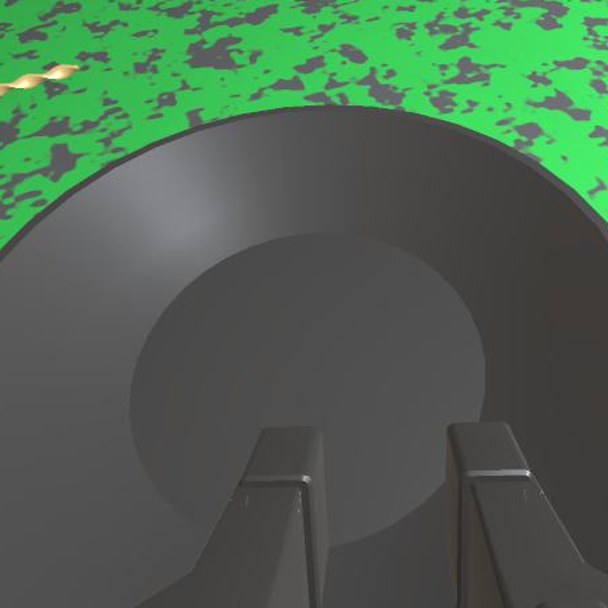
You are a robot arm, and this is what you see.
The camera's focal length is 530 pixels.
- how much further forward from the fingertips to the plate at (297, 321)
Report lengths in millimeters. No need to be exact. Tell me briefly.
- About 54 mm along the axis.
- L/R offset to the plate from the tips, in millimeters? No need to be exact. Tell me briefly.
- 22 mm to the left, more or less.
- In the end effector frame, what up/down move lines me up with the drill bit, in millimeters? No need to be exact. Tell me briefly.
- It's 79 mm up.
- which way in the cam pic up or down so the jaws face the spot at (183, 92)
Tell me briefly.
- Looks like up.
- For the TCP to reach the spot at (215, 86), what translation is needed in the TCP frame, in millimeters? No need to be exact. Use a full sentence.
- Go 67 mm to the left, 80 mm up and 152 mm forward.
